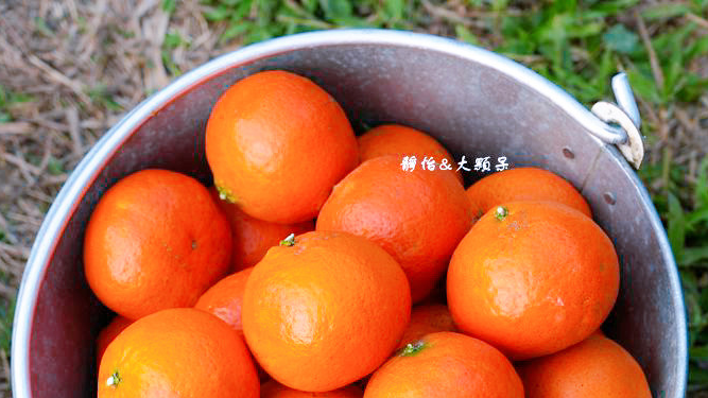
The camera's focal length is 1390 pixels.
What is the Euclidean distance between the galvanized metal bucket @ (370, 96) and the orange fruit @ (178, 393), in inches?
Approx. 8.8 in

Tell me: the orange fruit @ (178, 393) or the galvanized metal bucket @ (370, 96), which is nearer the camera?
The orange fruit

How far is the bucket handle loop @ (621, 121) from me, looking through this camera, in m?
Approx. 0.648 m

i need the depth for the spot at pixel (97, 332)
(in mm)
Approx. 739 mm

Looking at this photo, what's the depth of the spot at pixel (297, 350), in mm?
Approx. 598 mm

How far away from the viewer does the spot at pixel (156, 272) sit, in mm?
Approx. 673 mm

